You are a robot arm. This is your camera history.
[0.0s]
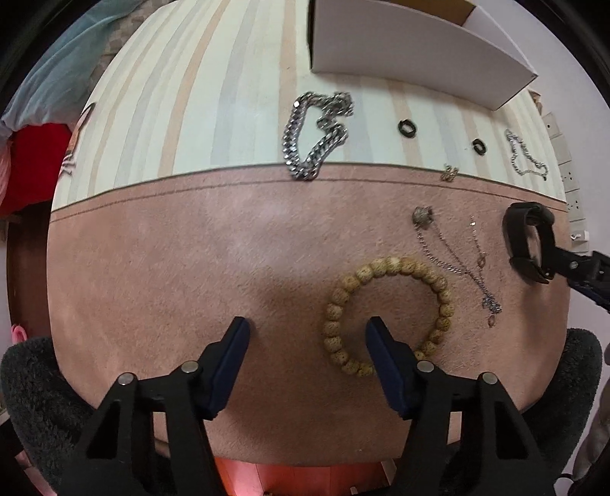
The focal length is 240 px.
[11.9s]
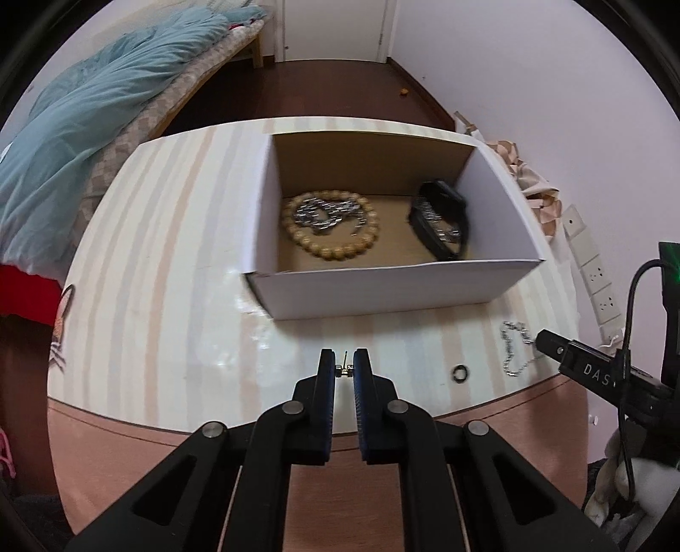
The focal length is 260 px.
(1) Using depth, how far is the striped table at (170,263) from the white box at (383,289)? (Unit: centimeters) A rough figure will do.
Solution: about 18 centimeters
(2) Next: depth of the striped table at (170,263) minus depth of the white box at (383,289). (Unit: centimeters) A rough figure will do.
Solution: about 5 centimeters
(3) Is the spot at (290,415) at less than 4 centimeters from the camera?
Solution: no
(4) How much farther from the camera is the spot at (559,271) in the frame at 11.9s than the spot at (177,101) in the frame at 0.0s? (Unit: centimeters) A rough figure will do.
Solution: 9 centimeters
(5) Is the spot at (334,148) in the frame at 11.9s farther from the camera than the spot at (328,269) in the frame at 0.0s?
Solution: yes
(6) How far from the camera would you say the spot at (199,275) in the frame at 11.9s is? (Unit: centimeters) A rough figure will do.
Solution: about 19 centimeters
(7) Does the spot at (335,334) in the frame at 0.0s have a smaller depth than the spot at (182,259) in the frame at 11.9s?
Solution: yes
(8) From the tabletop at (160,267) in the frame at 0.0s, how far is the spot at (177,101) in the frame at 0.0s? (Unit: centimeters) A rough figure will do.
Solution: about 13 centimeters
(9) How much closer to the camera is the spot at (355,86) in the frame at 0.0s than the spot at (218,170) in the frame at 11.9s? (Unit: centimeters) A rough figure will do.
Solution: 11 centimeters
